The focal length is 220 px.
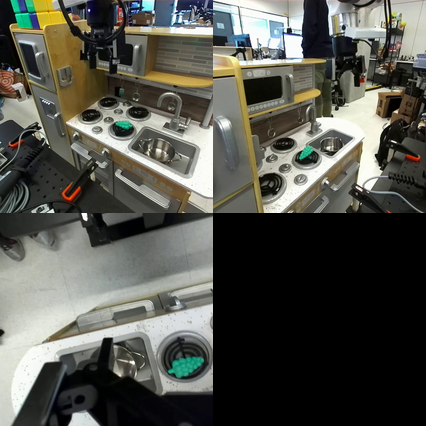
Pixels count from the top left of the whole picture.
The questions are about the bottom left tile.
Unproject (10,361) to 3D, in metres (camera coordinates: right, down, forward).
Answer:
(-0.547, 0.244, 1.338)

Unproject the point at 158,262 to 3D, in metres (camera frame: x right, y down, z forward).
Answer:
(0.251, -0.276, 1.022)

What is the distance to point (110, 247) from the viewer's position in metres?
1.05

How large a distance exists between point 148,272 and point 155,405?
1.02 m

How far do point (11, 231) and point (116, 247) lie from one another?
27.70 inches

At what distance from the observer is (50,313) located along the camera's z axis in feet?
4.00

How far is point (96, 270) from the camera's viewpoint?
43.30 inches

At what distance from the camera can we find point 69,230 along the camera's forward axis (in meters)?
1.08

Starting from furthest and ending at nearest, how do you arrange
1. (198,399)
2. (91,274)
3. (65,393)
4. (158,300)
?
(91,274), (158,300), (65,393), (198,399)

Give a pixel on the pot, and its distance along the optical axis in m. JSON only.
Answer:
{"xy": [123, 362], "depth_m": 0.581}

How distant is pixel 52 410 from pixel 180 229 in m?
1.05

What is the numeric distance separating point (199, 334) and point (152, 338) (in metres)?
0.11

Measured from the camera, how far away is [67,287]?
1161mm

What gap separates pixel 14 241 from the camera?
1.14 metres

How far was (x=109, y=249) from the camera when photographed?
105.7 centimetres

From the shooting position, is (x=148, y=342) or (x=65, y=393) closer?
(x=65, y=393)

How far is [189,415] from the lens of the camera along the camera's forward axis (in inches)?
2.82

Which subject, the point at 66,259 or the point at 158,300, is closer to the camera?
the point at 158,300
